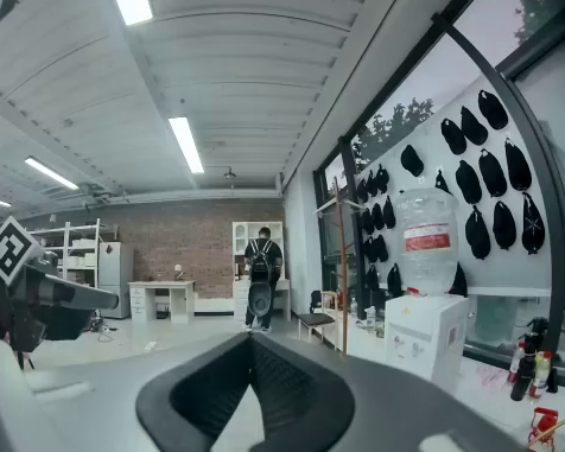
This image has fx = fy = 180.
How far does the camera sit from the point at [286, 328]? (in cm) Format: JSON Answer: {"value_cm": 260.2}
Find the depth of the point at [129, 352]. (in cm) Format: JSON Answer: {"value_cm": 128.5}
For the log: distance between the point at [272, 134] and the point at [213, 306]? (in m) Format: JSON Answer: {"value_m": 3.349}
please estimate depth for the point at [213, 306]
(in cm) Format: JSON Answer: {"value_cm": 327.3}
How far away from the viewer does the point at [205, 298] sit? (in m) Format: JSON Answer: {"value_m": 3.284}
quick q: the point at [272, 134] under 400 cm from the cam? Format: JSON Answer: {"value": true}
